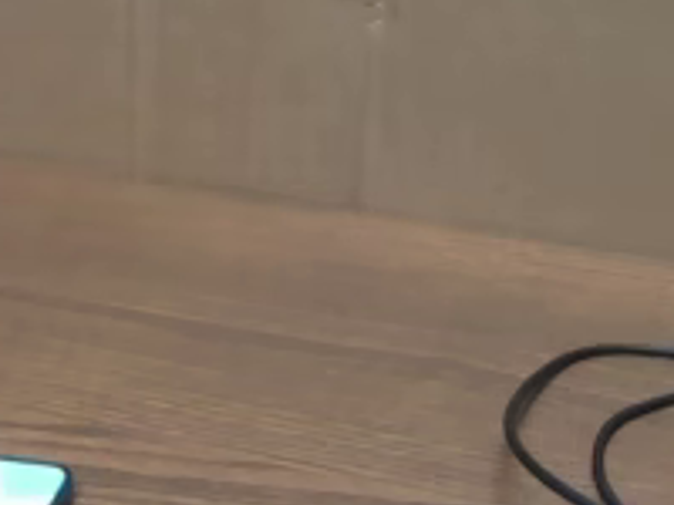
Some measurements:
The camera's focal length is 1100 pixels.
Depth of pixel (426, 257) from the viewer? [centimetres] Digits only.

60.7

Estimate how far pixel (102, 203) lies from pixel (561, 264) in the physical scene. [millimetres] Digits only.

270

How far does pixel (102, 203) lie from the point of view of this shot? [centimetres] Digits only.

65.7

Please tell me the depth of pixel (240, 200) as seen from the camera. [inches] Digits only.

26.5

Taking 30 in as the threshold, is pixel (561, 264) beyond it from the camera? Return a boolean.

False

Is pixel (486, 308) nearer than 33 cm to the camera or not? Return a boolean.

False

